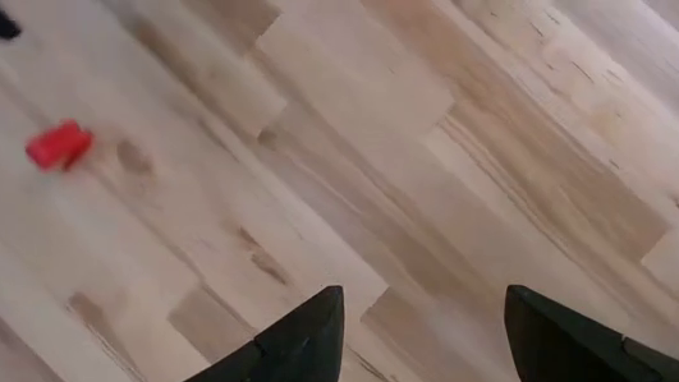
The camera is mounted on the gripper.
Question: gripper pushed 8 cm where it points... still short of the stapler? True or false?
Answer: true

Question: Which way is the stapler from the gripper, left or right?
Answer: left

